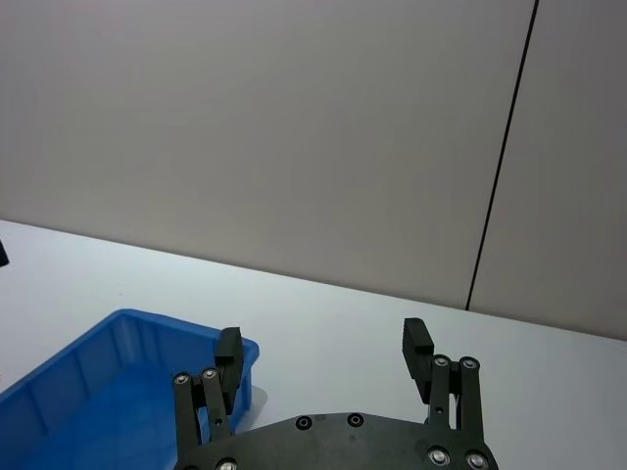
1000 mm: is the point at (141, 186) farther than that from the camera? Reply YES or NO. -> NO.
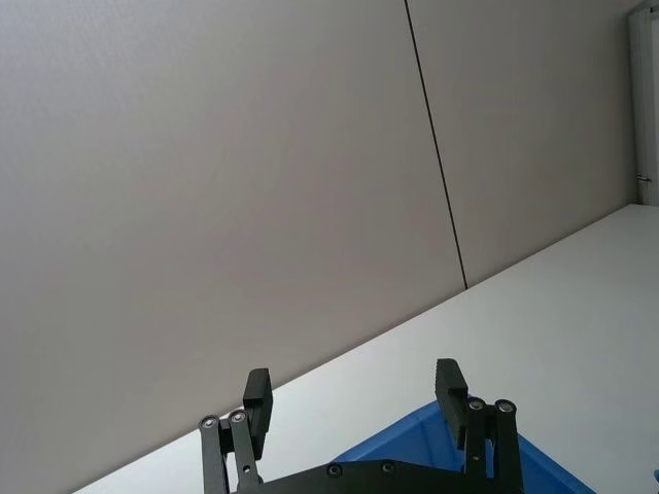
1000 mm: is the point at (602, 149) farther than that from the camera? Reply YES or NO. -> NO.
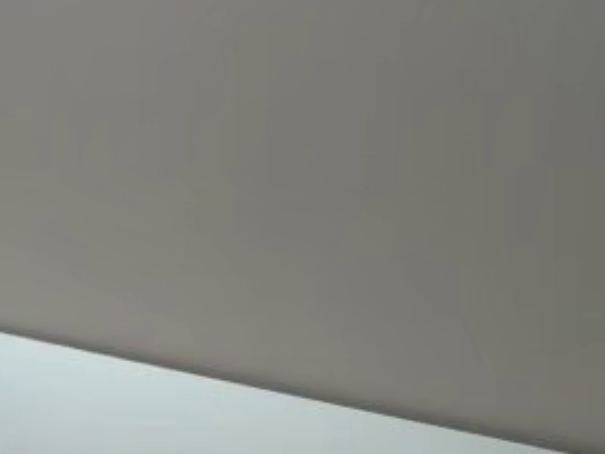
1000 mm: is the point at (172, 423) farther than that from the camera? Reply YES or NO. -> NO.
